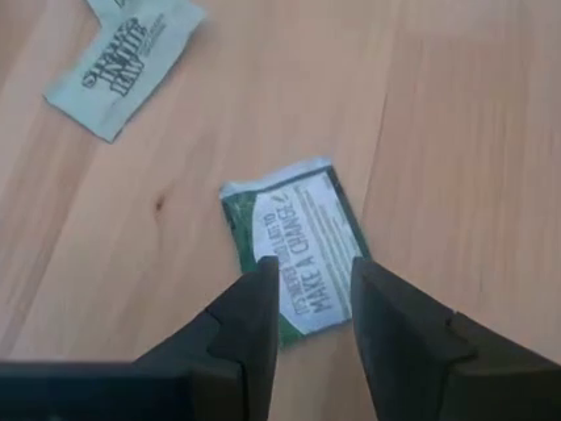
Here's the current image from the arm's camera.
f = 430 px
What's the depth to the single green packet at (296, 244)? 12.7 centimetres.
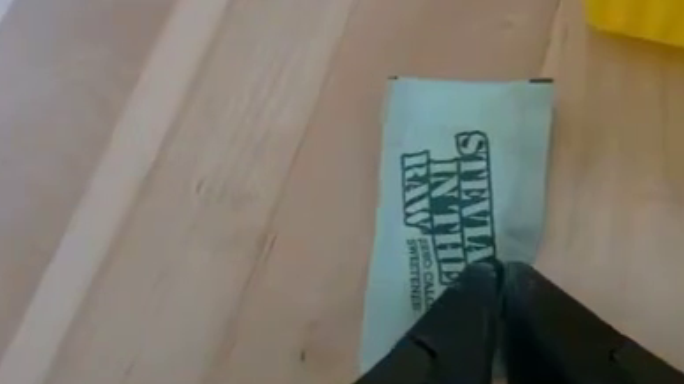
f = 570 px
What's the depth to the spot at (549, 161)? 10.1 centimetres.
